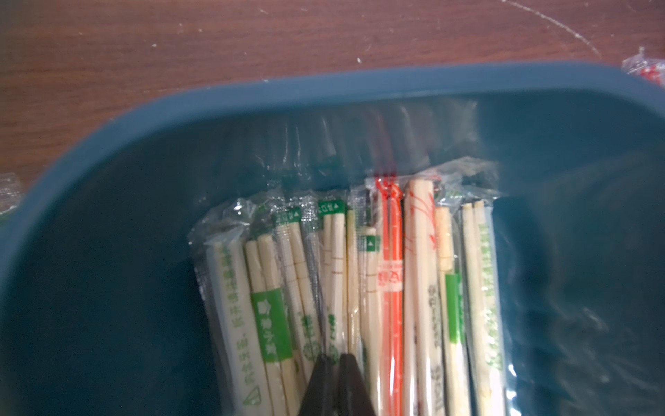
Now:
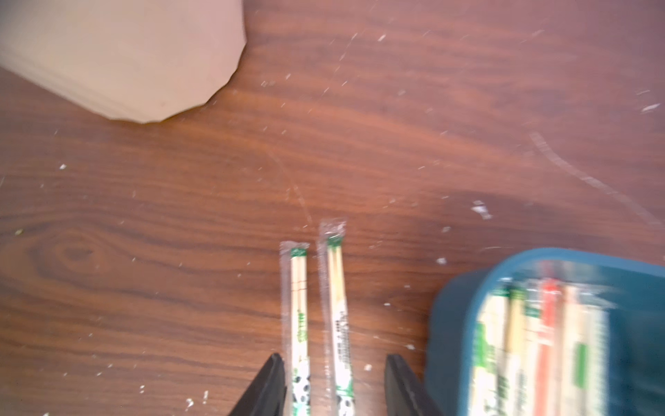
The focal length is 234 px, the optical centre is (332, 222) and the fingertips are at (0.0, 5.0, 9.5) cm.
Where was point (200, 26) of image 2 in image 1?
out of view
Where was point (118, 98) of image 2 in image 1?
out of view
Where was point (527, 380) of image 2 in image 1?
[372, 355]
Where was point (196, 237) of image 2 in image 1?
out of view
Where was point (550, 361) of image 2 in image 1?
[403, 314]
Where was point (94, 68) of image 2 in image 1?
out of view
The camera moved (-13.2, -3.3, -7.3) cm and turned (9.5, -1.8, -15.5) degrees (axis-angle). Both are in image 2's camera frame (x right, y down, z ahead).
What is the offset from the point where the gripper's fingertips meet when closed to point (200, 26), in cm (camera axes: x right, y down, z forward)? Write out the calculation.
In image 1: out of view, so can't triangulate
Depth by eye ≈ 14.2 cm
Right of the camera ≈ -8.1 cm
Down from the camera ≈ -11.2 cm
Offset = (right, down, depth) - fingertips = (-8.1, -11.2, 14.2) - (0.0, 5.0, 9.5) = (-8.1, -16.2, 4.7) cm
Between the fingers? no
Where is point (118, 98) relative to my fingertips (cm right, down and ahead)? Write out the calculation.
In image 1: out of view, so can't triangulate
Depth by eye ≈ 14.8 cm
Right of the camera ≈ -13.6 cm
Down from the camera ≈ -7.4 cm
Offset = (right, down, depth) - fingertips = (-13.6, -7.4, 14.8) - (0.0, 5.0, 9.5) = (-13.6, -12.4, 5.3) cm
Between the fingers? no
